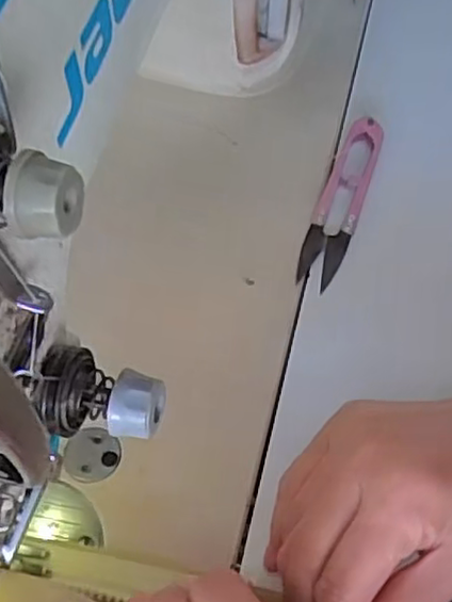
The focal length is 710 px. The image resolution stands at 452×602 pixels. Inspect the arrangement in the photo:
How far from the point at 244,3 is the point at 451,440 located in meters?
0.22

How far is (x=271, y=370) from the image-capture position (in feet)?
1.09

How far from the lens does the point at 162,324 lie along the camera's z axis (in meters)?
0.33

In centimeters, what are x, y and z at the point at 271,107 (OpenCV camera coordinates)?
(2.6, -10.4, 40.1)

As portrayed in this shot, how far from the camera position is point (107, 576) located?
0.923ft

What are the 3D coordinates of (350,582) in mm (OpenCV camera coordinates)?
(40, 91, 217)

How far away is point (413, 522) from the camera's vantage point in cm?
21.6

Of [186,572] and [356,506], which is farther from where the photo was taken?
[186,572]

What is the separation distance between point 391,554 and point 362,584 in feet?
0.04

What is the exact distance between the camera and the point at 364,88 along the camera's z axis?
0.48 meters

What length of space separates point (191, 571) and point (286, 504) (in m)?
0.05

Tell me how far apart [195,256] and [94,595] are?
15.9 centimetres

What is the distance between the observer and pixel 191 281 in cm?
34.2

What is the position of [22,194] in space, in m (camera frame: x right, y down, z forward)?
(-0.033, -0.017, 0.124)

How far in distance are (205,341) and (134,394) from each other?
15.0 centimetres

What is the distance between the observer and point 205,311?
339 millimetres

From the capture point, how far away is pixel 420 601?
0.743 feet

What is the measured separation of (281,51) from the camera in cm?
38.7
